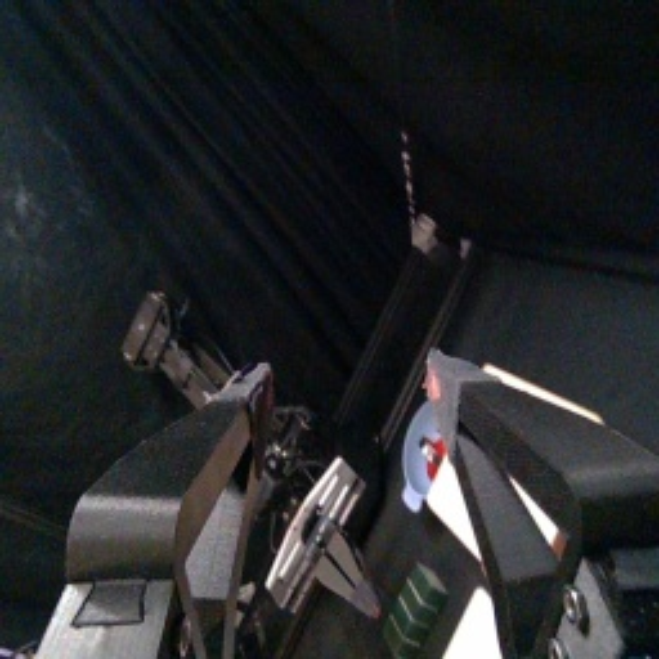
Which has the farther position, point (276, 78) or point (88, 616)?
point (276, 78)

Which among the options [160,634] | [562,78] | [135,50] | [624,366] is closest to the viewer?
[160,634]

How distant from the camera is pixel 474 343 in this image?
68.8 centimetres

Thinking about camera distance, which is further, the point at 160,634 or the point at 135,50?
the point at 135,50

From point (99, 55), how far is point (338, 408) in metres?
0.67

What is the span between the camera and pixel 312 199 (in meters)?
0.81

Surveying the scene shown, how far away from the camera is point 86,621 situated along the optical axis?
6.6 cm

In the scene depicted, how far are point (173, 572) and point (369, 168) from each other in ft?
2.69

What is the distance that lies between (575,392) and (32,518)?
0.91m

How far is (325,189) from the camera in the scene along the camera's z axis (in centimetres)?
82.0

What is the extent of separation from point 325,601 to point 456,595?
0.952 ft

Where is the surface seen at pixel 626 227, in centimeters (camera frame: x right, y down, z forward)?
(35.8, -9.3, 47.9)

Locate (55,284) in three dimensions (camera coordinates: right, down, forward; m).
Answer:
(-0.472, -0.061, 0.694)

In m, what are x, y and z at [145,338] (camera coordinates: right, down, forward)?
(-0.305, 0.009, 0.674)

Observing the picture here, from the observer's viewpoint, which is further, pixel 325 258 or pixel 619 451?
pixel 325 258

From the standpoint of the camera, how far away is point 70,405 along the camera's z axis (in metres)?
0.73

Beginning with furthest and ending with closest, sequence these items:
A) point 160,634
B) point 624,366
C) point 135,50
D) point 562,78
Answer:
1. point 135,50
2. point 624,366
3. point 562,78
4. point 160,634

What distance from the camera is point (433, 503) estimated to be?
19.36 inches

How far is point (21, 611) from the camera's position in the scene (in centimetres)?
75.2

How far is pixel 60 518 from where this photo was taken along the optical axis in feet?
2.46

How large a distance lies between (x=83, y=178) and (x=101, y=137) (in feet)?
0.20

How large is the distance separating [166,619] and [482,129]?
56.2 cm

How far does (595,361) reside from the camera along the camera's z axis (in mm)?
510
